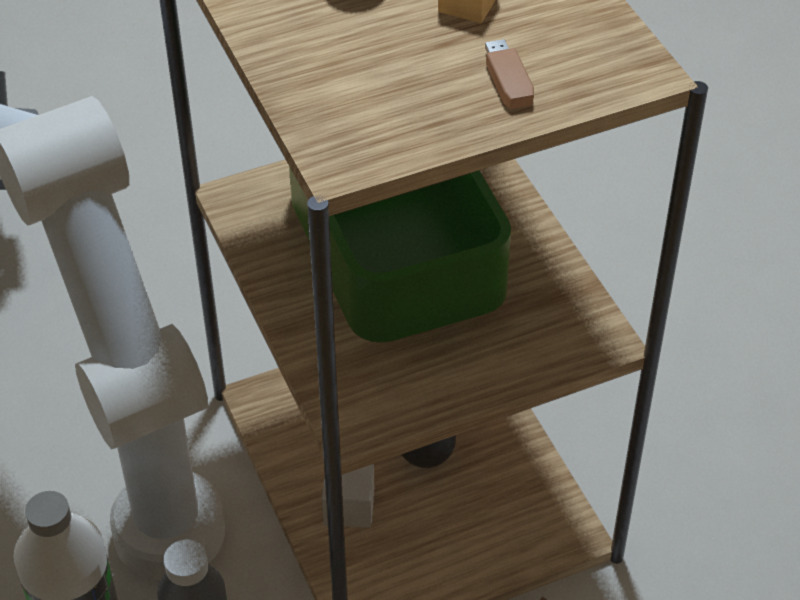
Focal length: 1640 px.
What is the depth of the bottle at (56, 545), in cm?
115.5
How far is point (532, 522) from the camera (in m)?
1.33
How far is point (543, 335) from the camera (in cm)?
114.1
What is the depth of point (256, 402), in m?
1.41
